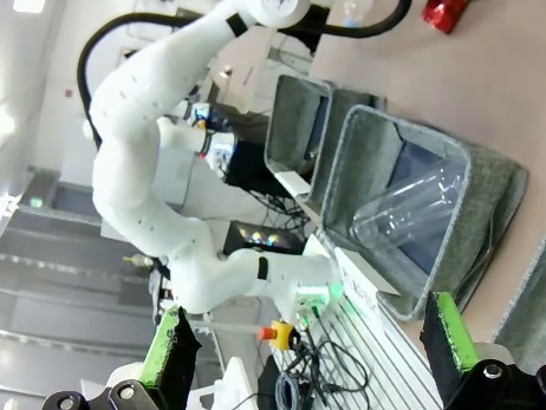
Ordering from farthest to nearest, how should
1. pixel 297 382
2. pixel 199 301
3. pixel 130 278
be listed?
pixel 130 278 > pixel 297 382 > pixel 199 301

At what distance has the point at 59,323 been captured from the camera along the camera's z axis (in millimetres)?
3577

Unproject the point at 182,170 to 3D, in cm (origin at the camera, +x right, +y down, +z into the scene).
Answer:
(-122.4, -46.3, 573.9)

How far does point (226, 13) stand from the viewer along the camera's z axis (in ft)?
1.866

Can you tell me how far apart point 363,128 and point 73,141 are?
583.9 cm

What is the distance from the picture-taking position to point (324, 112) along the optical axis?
3.084 ft

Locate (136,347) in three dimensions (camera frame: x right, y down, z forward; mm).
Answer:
(-1294, 1337, 3773)

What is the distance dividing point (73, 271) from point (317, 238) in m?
3.909

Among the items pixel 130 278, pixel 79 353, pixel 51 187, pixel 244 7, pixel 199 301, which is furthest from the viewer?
pixel 51 187

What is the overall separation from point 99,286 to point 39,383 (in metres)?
1.466

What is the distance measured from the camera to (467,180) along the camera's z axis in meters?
0.414

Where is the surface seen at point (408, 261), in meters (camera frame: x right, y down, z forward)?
(0.200, 0.084, 0.615)

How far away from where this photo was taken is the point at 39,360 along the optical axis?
122.10 inches

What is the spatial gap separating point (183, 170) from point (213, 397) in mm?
4651

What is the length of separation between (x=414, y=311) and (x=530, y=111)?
283 millimetres

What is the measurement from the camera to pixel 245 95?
1.950 meters

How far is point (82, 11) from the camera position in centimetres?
505.7

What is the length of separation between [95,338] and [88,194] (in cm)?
266.9

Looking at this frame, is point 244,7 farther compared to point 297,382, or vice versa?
point 297,382

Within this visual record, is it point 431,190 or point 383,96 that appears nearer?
point 431,190

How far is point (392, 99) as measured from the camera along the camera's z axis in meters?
0.730

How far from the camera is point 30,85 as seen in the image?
457.2 centimetres

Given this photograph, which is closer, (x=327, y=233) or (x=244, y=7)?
(x=244, y=7)
